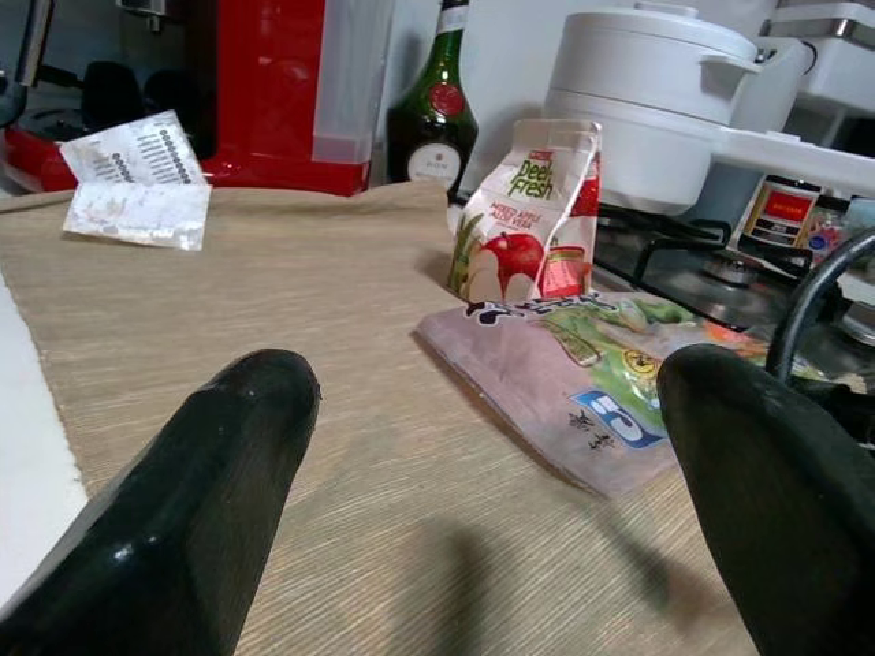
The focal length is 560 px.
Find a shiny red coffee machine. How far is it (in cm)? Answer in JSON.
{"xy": [275, 88], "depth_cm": 37.8}
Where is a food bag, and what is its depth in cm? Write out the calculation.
Position in the image: (527, 226)
Opposite edges: (464, 206), (597, 215)
Size in pixels = sqrt((597 - 464)**2 + (215 - 206)**2) = 133 px
Physical size ~ 7.8 cm
Distance from the camera = focal length * physical size / size in pixels = 560 * 7.8 / 133 = 32.8 cm
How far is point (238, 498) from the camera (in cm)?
6.8
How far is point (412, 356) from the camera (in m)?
0.25
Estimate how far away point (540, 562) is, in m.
0.15
